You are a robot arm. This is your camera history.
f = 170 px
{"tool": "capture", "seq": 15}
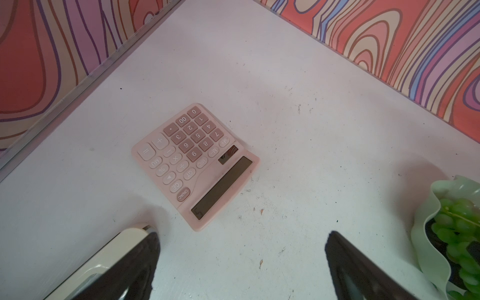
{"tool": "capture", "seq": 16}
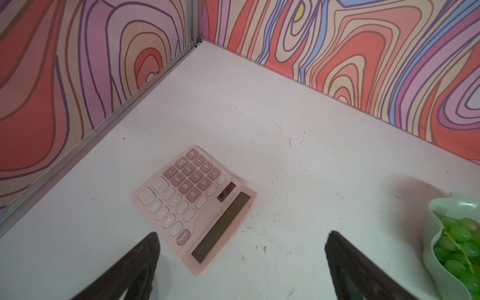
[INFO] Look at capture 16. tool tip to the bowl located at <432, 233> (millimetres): 344
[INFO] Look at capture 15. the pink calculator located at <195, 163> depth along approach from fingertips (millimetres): 137
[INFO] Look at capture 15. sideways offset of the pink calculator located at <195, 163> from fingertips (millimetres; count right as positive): -61
